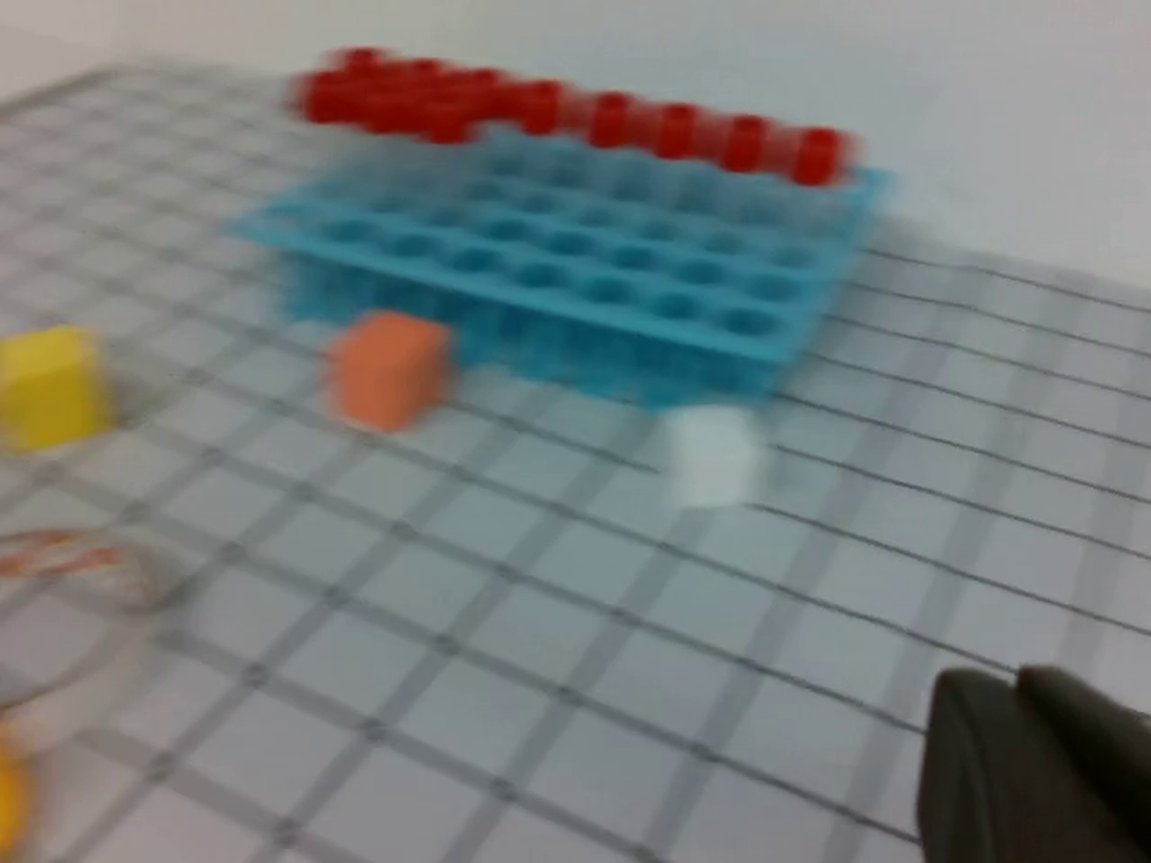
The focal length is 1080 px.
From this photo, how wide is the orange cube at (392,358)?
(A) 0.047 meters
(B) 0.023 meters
(A) 0.047 meters
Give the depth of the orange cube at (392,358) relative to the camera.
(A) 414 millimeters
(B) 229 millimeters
(A) 414 millimeters
